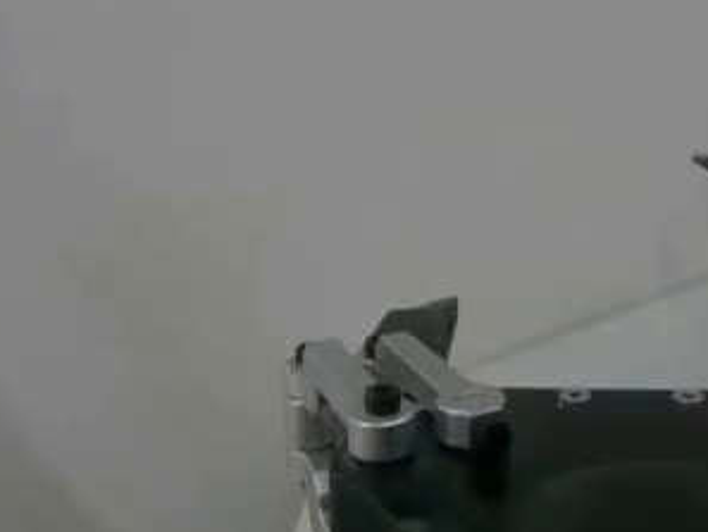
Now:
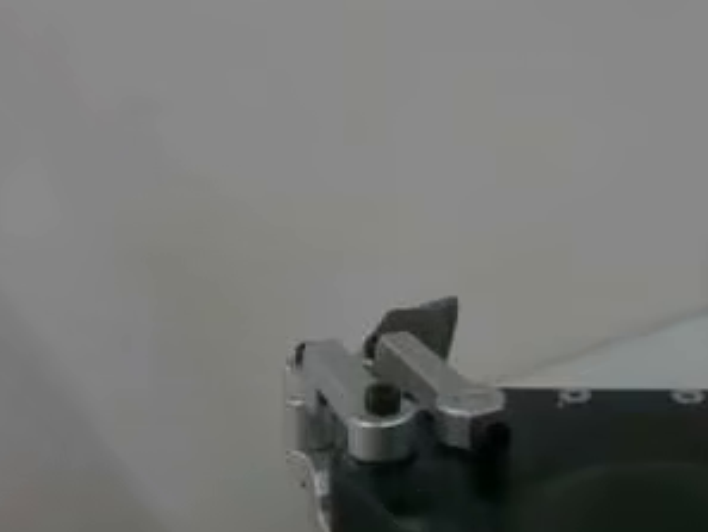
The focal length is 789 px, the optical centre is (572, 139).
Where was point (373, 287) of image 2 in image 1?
[319, 286]
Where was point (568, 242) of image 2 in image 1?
[520, 229]
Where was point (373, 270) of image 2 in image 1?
[318, 269]
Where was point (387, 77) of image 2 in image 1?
[322, 67]
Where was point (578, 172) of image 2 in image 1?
[526, 158]
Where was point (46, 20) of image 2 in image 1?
out of view
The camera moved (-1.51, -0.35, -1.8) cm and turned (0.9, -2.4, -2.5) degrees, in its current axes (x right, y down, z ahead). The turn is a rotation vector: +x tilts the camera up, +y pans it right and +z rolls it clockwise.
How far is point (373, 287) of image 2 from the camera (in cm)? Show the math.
Match in image 1: (319, 286)
Lens distortion: small
Corrected for the turn = (319, 286) rotated by (-0.9, 2.4, 2.5) degrees = (348, 287)
Disparity in x = 348 - 373 = -25 px
Pixels from centre = 348 - 572 = -224 px
Depth = (focal length * move right - pixels from centre * move ahead) / disparity = (789 * (-1.51) - (-224) * (-1.8)) / (-25) = (-1191.39 - 403.2) / (-25) = -1594.59 / (-25) = 63.8 cm
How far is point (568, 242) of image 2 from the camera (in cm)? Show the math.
Match in image 1: (520, 229)
Lens distortion: small
Corrected for the turn = (520, 229) rotated by (-0.9, 2.4, 2.5) degrees = (549, 240)
Disparity in x = 549 - 568 = -19 px
Pixels from centre = 549 - 572 = -23 px
Depth = (focal length * move right - pixels from centre * move ahead) / disparity = (789 * (-1.51) - (-23) * (-1.8)) / (-19) = (-1191.39 - 41.4) / (-19) = -1232.79 / (-19) = 64.9 cm
